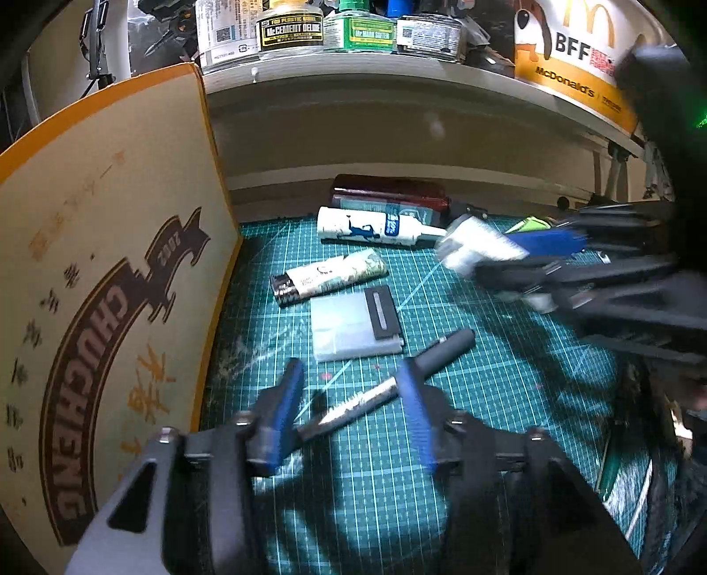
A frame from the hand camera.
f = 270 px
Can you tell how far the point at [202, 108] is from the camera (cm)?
12.0
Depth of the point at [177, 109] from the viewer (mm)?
96
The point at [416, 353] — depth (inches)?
6.2
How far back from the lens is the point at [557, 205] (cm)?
27.3
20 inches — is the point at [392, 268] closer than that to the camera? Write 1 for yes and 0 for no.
1
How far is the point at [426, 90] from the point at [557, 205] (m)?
0.226
